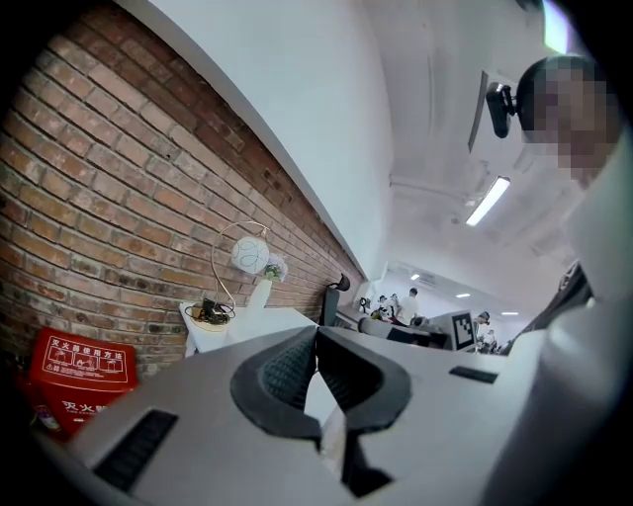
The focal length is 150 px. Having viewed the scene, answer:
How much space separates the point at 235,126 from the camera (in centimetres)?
41.1

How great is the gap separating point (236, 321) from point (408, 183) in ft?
8.414

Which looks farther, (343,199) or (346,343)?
(343,199)

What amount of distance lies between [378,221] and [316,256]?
1364mm

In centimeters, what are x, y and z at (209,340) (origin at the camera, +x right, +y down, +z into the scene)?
(-33.1, 27.2, 36.6)

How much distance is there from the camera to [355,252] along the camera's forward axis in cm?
158.0

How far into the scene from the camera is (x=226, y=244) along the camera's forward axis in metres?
0.562

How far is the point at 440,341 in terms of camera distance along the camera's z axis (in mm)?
159

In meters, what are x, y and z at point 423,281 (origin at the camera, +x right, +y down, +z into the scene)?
(3.549, 0.935, 4.285)

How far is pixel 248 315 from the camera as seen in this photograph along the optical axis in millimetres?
607

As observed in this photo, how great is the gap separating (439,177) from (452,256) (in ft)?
6.453

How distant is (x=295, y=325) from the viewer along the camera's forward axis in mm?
829

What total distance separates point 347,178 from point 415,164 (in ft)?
6.091

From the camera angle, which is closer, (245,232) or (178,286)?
(178,286)

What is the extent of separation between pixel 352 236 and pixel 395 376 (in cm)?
135.6

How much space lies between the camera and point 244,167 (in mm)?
512

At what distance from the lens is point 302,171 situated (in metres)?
0.585

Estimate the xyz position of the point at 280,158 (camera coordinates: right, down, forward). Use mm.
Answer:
(-148, -391, 550)

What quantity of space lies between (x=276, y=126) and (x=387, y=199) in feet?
7.542

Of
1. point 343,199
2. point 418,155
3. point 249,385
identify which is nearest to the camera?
point 249,385

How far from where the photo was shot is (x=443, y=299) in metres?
4.016

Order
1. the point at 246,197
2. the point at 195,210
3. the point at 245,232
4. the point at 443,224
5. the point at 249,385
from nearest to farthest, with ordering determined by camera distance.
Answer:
the point at 249,385, the point at 195,210, the point at 246,197, the point at 245,232, the point at 443,224

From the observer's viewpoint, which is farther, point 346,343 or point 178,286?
point 178,286
